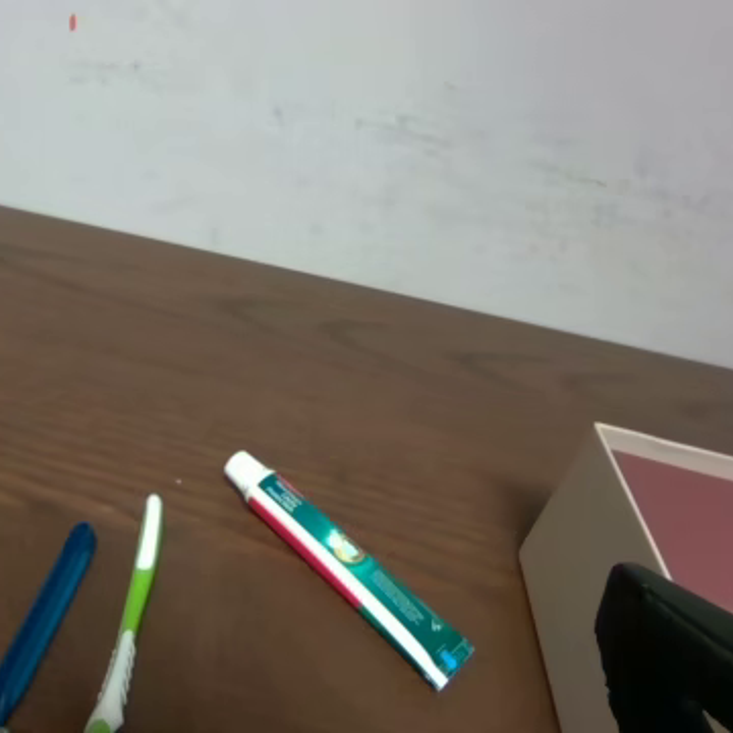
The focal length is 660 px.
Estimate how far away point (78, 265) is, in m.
0.54
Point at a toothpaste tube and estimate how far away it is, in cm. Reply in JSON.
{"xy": [430, 642], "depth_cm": 28.5}
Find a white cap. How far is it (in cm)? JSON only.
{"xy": [245, 469], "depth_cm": 34.2}
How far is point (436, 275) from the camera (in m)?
0.61
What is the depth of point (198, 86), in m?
0.54
